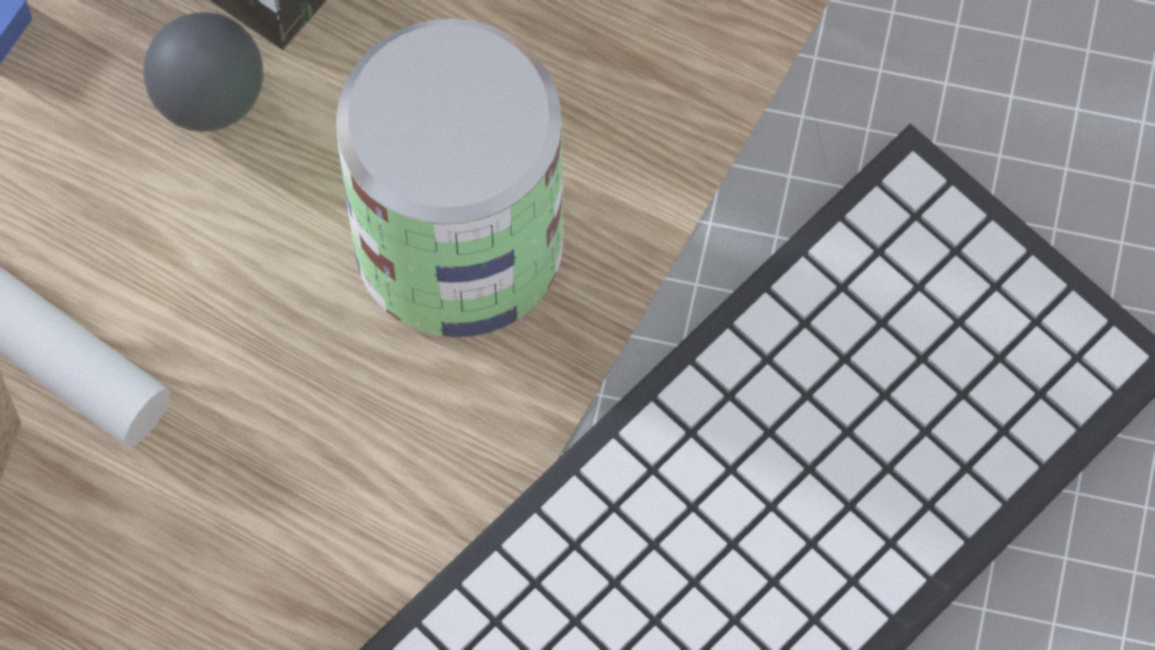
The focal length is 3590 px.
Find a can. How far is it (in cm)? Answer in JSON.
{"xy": [453, 176], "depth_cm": 116.8}
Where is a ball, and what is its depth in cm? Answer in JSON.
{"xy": [203, 71], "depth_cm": 125.9}
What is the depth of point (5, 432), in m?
1.235
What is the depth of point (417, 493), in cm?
124.4
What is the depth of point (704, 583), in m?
1.214
